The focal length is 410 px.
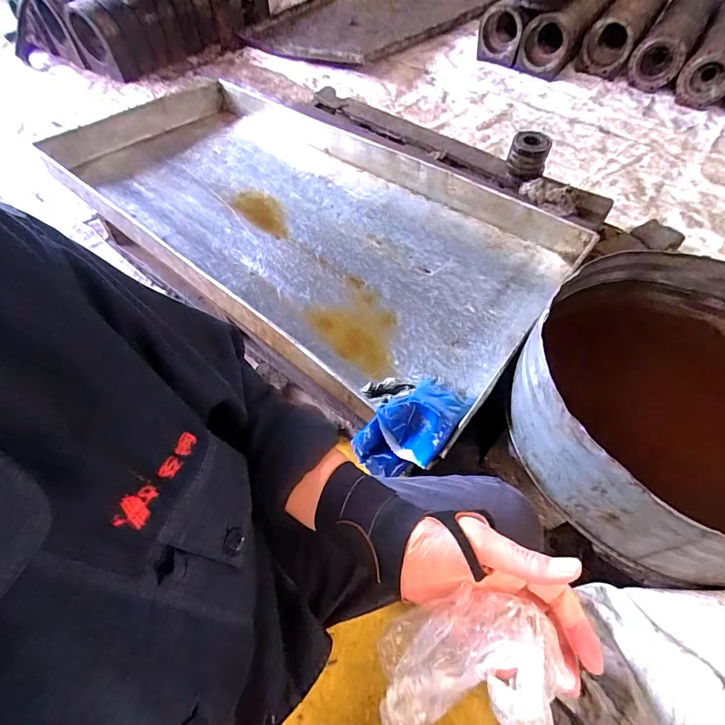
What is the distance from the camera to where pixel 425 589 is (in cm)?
27.9

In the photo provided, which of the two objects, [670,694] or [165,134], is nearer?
[670,694]

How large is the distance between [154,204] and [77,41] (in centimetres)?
128.4

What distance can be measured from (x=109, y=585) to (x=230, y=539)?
0.081m

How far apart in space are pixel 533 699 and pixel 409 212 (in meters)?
1.049

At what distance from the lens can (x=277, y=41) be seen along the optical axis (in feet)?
7.266

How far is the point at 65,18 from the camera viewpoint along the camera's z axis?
5.712 ft

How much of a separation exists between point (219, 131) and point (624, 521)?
5.229 ft

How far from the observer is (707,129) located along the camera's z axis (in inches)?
49.01

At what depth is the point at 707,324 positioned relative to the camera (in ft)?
2.476

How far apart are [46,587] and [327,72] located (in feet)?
7.532

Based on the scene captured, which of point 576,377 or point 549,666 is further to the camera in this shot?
point 576,377

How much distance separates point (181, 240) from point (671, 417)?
4.080 ft

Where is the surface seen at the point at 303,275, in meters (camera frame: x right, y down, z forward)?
(-0.148, -0.217, 1.017)

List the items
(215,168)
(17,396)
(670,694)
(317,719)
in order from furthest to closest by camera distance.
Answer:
(215,168) > (317,719) > (670,694) > (17,396)

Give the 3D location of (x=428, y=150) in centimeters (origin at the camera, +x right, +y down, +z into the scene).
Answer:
(20.6, -66.0, 126.4)

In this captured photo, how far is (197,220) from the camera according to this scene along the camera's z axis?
1152mm

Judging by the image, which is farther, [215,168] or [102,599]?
[215,168]

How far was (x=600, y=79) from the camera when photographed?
1.465 metres

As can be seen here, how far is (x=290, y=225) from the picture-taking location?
3.696ft

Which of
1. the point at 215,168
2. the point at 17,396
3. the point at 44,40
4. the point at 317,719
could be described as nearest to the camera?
the point at 17,396

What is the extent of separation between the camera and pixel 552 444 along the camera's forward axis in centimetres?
60.4

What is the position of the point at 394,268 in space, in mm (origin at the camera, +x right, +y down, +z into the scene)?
(80, -233, 1003)
